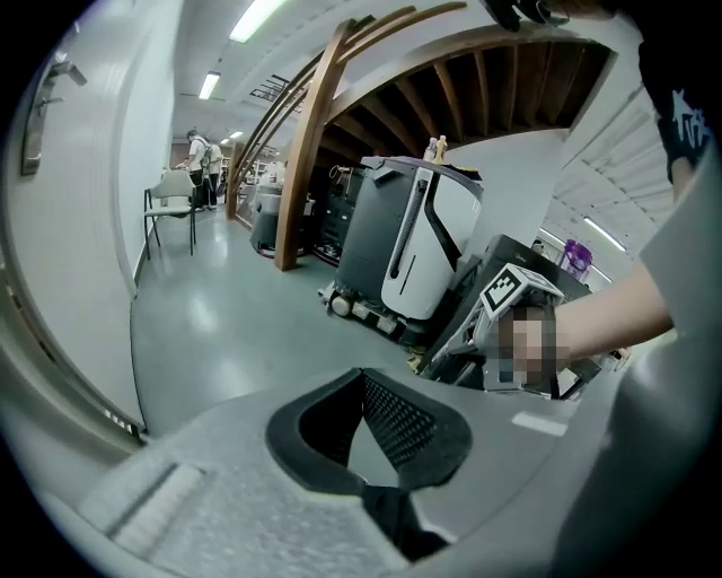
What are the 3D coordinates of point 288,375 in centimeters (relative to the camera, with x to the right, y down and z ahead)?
(-33.2, 40.4, 71.3)

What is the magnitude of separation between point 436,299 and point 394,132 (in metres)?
1.503

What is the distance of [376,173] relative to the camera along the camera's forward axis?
79.8 cm

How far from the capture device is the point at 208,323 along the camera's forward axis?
2.536 ft

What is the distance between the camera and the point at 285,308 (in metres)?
1.095

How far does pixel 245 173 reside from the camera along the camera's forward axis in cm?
180.8

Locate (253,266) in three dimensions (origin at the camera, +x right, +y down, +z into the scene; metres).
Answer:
(-0.968, -0.199, 1.406)

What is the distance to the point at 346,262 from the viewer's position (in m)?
1.051

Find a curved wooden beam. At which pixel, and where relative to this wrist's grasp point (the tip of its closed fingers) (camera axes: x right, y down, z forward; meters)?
(305, 148), offset (-0.409, -1.091, 0.911)

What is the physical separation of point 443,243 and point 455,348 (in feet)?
2.201

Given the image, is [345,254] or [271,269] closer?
[345,254]

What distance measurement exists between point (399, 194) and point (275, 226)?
47.29 inches

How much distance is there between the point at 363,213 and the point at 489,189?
159.3 cm

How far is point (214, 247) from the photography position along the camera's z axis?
1.489 meters

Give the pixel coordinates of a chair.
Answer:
(169, 203)

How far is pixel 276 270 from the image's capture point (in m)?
1.465

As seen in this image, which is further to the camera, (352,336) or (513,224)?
(513,224)

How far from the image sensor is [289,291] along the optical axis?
126.0 cm

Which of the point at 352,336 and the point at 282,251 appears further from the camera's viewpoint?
the point at 282,251
